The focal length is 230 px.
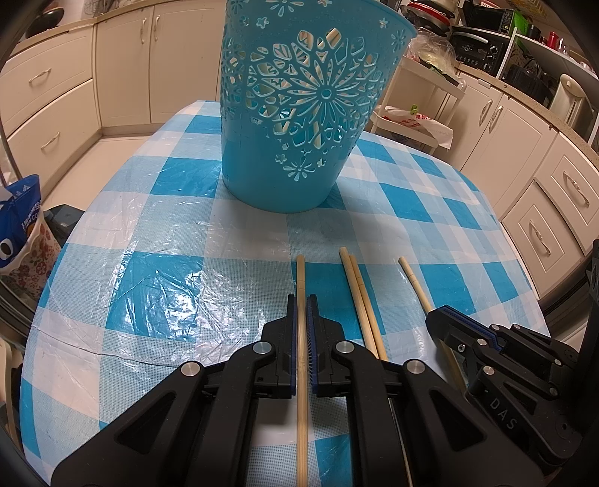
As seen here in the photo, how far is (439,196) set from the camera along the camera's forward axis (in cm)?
27.9

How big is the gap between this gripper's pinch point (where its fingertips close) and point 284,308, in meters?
0.008

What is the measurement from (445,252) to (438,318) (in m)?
0.10

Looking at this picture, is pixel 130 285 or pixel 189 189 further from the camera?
pixel 189 189

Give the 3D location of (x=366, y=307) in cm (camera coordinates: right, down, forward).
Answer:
(4.5, 4.2, 14.1)

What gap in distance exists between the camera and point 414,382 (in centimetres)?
5.8

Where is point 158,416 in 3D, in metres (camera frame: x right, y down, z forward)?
(-0.043, 0.054, 0.046)

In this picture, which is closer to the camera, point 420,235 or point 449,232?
point 420,235

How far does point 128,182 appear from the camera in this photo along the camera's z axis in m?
0.16

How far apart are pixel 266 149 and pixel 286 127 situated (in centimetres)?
2.1

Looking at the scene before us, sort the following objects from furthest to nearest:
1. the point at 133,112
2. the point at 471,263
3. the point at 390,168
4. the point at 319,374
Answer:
the point at 133,112, the point at 390,168, the point at 471,263, the point at 319,374

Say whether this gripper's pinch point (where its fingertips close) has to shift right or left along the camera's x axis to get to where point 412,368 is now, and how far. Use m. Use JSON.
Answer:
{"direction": "right", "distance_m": 0.040}

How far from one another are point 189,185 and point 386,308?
183mm

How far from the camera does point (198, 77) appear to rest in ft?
2.62

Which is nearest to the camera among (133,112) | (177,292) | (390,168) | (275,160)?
(177,292)

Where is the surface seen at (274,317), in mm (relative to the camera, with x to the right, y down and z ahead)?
(-13, 43, 127)

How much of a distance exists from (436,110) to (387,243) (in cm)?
122.2

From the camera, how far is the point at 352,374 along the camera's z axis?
0.07 metres

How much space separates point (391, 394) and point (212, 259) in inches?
4.87

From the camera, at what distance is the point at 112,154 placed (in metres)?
0.83

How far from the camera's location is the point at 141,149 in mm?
191

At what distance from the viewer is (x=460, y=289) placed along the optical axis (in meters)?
0.18

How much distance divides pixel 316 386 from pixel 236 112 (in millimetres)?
146

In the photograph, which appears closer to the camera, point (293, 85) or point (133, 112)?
point (293, 85)

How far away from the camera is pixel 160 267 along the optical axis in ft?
0.41

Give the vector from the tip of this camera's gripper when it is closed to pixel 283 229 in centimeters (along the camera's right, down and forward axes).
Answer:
(-1.0, -4.5, 4.1)

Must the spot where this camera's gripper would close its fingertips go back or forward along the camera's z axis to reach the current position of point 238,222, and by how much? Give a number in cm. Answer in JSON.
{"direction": "forward", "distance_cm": 3.4}
